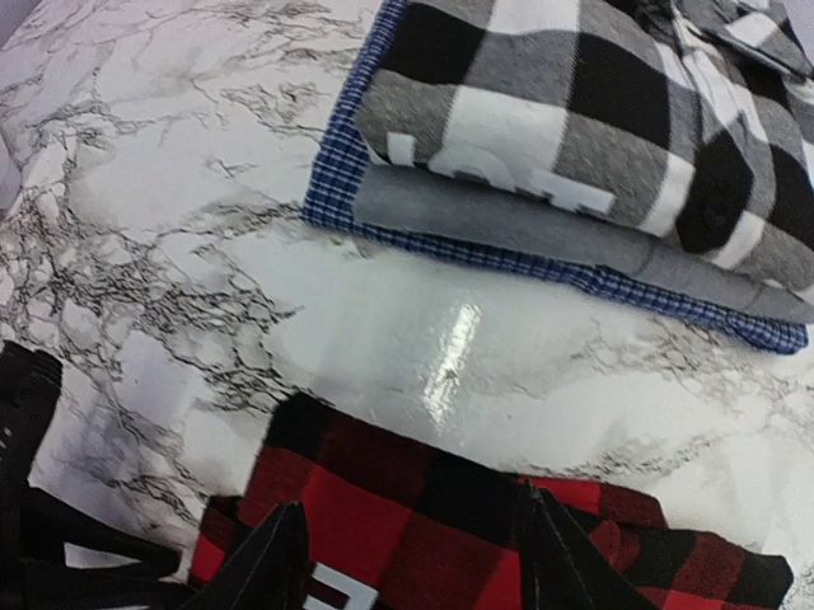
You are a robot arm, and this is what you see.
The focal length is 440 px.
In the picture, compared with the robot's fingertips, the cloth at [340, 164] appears higher.
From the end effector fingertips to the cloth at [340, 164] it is 16.3 cm.
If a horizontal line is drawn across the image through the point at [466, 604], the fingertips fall above it.
